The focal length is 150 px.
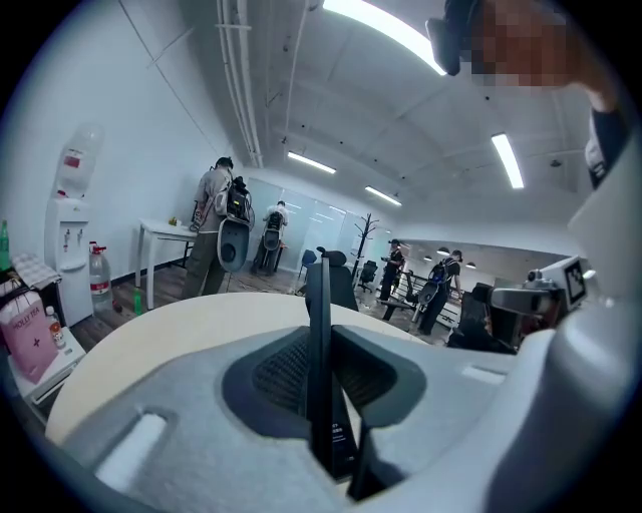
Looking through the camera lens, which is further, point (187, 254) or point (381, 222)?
point (381, 222)

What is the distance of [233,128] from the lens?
2.315m

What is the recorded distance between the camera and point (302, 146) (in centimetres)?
367.7

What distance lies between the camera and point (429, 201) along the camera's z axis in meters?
4.384

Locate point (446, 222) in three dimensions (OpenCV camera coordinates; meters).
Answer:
(3.790, -0.952, 3.752)

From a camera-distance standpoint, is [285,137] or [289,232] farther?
[289,232]

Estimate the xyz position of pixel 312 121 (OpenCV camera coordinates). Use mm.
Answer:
(-196, -3091, 2854)

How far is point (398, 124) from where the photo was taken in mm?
2273

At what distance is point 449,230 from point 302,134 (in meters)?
4.852

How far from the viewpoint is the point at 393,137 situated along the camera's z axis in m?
2.677

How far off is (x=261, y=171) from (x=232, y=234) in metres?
3.734

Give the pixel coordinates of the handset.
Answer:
[319, 300]

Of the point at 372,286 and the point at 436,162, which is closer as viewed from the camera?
the point at 436,162

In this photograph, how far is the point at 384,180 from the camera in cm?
423.1

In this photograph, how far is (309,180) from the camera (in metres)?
4.442

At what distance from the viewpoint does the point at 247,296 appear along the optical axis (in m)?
0.551

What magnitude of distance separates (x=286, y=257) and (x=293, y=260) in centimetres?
23.3

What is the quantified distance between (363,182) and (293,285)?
4.078 m
